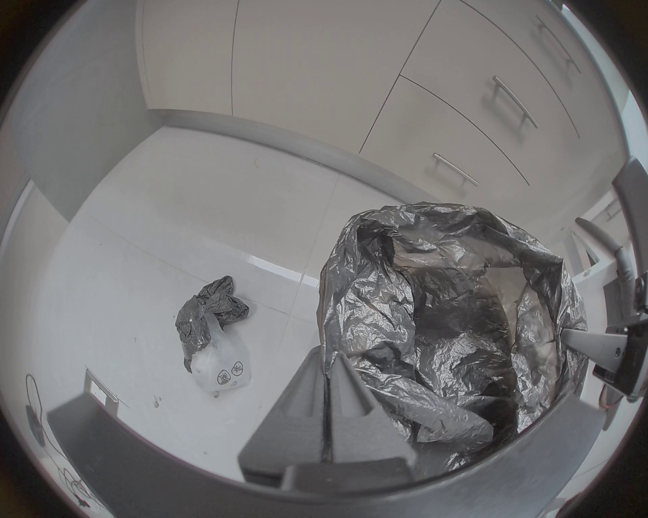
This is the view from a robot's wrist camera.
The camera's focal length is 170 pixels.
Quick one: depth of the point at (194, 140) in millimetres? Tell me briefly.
446 millimetres.
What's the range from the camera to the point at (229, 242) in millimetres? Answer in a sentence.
The point at (229, 242) sits about 349 millimetres away.
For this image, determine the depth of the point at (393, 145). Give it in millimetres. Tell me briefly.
Roughly 365 millimetres.
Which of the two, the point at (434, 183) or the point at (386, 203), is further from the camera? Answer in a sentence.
That would be the point at (386, 203).
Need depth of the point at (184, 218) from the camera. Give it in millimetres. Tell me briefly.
Around 339 millimetres.
